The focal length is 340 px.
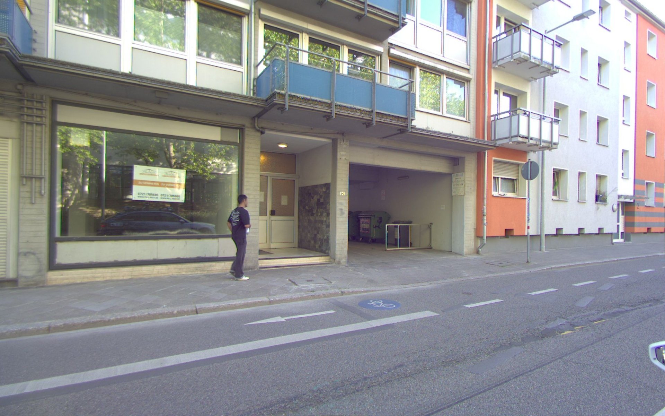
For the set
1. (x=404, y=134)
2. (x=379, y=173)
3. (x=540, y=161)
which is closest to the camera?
(x=404, y=134)

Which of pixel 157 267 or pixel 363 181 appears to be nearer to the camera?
pixel 157 267

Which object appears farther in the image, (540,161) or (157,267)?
(540,161)

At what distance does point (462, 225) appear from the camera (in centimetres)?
1210

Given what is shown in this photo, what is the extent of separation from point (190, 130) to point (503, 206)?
36.6ft

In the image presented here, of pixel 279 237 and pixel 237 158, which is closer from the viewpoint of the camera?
pixel 237 158

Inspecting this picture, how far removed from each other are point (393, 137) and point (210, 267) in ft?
20.7

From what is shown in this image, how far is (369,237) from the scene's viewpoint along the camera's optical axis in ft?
51.0

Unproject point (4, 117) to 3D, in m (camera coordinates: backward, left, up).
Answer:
(-6.05, 5.87, 1.58)

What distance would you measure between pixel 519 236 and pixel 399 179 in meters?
5.38

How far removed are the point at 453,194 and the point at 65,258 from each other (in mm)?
11259

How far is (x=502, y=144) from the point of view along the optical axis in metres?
12.9

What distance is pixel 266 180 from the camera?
10998 mm

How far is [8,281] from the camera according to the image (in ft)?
20.1

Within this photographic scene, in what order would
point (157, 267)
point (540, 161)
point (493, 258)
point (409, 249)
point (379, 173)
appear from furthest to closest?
point (379, 173), point (540, 161), point (409, 249), point (493, 258), point (157, 267)

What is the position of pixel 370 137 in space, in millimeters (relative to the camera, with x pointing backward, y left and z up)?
(-9999, -1047, 2067)

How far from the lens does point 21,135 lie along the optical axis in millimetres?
6123

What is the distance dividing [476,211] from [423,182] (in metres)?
2.47

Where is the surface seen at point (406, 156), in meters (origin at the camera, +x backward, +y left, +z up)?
(-11.45, -2.41, 1.75)

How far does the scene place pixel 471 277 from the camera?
854 cm

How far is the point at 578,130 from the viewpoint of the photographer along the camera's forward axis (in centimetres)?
1620

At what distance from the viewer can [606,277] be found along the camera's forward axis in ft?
27.8

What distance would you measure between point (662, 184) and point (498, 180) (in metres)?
15.8
